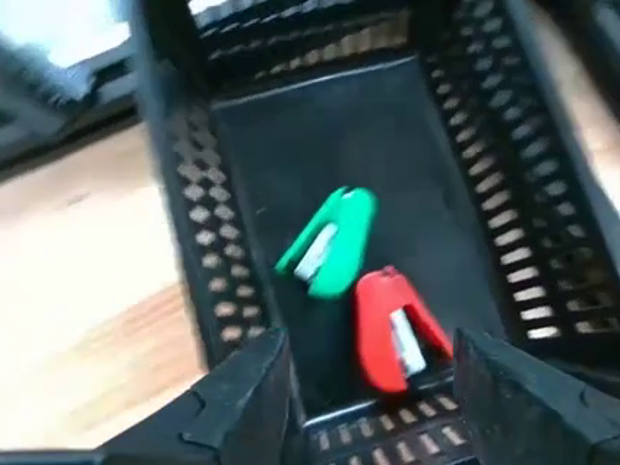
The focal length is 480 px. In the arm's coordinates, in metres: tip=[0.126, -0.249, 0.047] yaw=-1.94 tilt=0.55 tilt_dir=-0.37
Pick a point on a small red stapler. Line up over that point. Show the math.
Small red stapler: pixel (391, 306)
Spot straight below the gripper: (361, 349)
Offset right in the image: about 0.011 m
Offset up in the image: about 0.014 m
Image right, in the arm's axes = (cos(yaw), sin(yaw)) = (cos(-1.94), sin(-1.94)) = (-0.361, -0.933)
Image up, in the arm's axes = (-sin(yaw), cos(yaw)) = (0.933, -0.361)
Move = offset right * image right + offset up * image up = 0.011 * (-0.361, -0.933) + 0.014 * (0.933, -0.361) = (0.009, -0.015) m
New position = tip + move = (0.126, -0.249) + (0.009, -0.015) = (0.135, -0.264) m
Distance to move = sqrt(0.009^2 + (-0.015)^2) = 0.017 m
Already lined up (within 0.02 m)? 0.017 < 0.02, so yes
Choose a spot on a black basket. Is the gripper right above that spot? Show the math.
Black basket: pixel (316, 95)
Spot straight below the gripper: (361, 349)
Offset right in the image: about -0.016 m
Offset up in the image: about 0.098 m
Image right, in the arm's axes = (cos(yaw), sin(yaw)) = (cos(-1.94), sin(-1.94)) = (-0.361, -0.933)
Image up, in the arm's axes = (-sin(yaw), cos(yaw)) = (0.933, -0.361)
Move = offset right * image right + offset up * image up = -0.016 * (-0.361, -0.933) + 0.098 * (0.933, -0.361) = (0.097, -0.020) m
New position = tip + move = (0.126, -0.249) + (0.097, -0.020) = (0.223, -0.269) m
Distance to move = sqrt(0.097^2 + (-0.020)^2) = 0.099 m
Lined up (within 0.02 m)? 0.099 >= 0.02, so no
